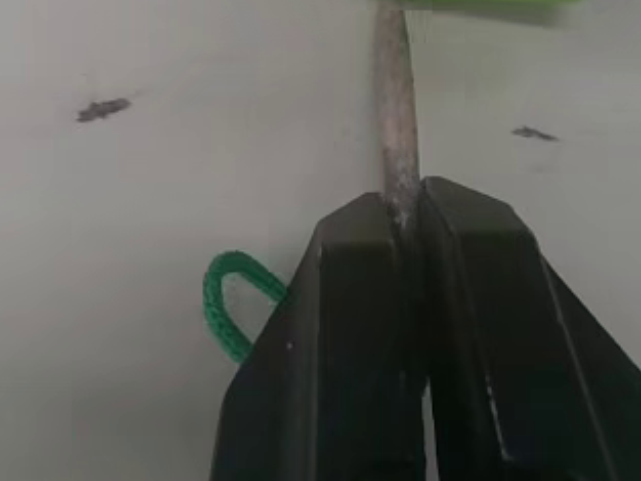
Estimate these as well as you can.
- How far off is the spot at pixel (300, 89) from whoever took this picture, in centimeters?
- Around 11.2 cm.
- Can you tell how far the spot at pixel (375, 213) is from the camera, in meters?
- About 0.091 m.
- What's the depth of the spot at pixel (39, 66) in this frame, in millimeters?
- I'd estimate 116 mm.
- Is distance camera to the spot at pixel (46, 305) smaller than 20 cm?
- yes
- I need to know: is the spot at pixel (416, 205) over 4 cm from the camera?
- yes
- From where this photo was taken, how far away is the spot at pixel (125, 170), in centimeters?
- Depth: 11.1 cm.
